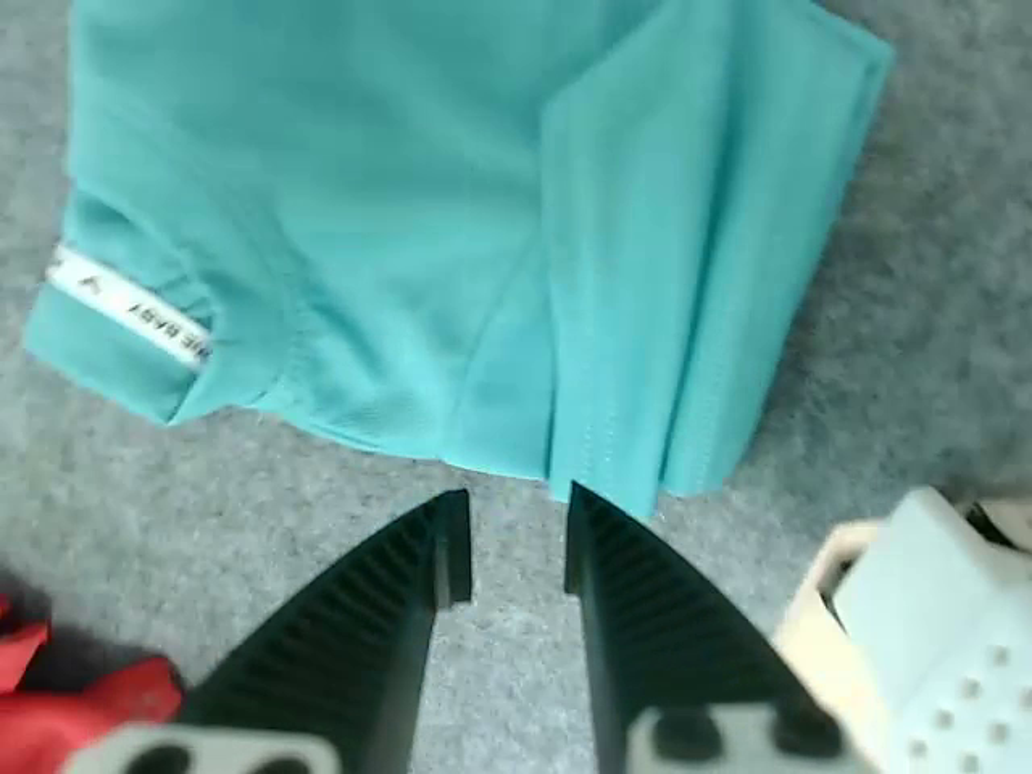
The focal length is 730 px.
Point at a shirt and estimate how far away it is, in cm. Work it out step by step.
Position in the image: (403, 210)
Opposite edges: (69, 166), (813, 271)
Size in the image = √((813 - 69)² + (271 - 166)²) = 751 px
True size ≈ 18.6 cm
Depth = focal length · true size / size in the image = 730 · 18.6 / 751 = 18.1 cm
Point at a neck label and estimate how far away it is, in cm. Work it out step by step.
Position in the image: (131, 308)
Opposite edges: (53, 260), (209, 355)
Size in the image = √((209 - 53)² + (355 - 260)²) = 183 px
True size ≈ 4.4 cm
Depth = focal length · true size / size in the image = 730 · 4.4 / 183 = 17.6 cm
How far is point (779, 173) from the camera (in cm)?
17.3
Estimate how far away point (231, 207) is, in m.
0.182
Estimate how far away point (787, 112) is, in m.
0.169
